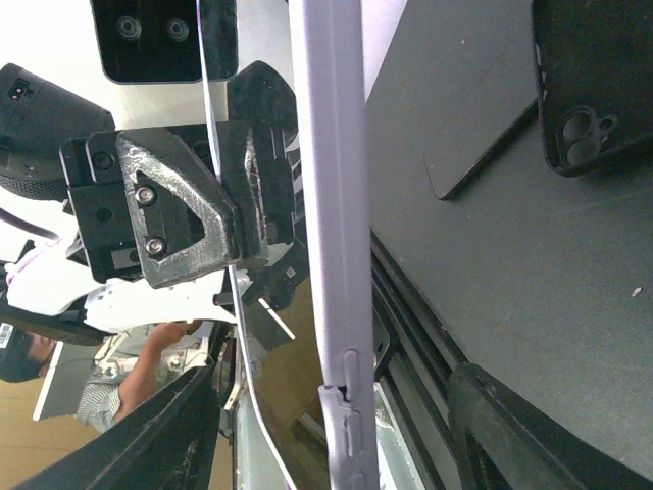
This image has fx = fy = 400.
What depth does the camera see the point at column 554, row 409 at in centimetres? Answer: 21.7
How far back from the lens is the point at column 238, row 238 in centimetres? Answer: 11.8
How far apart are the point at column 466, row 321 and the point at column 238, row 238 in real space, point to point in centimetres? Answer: 23.0
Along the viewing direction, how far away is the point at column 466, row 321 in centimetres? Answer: 29.7
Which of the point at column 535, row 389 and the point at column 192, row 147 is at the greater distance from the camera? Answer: point at column 535, row 389
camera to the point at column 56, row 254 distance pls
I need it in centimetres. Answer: 35.6
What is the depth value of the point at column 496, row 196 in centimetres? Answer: 29.8
